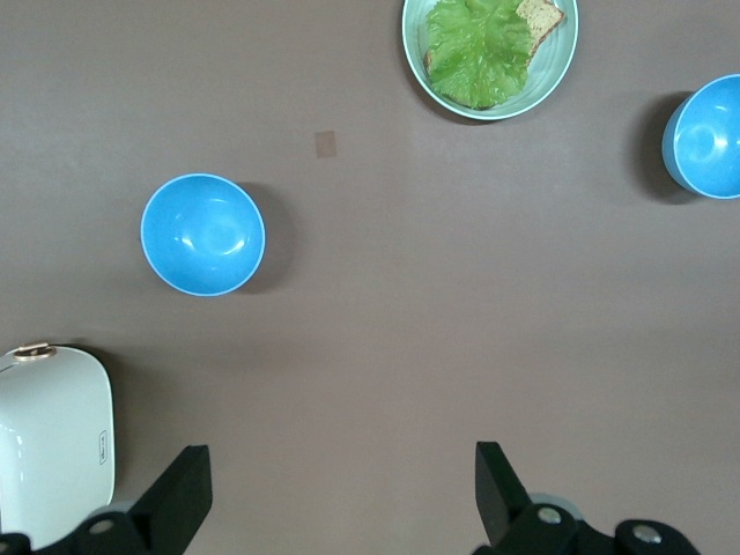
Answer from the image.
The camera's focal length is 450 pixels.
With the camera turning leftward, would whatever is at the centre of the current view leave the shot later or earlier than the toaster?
earlier
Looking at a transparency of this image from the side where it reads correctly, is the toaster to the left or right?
left
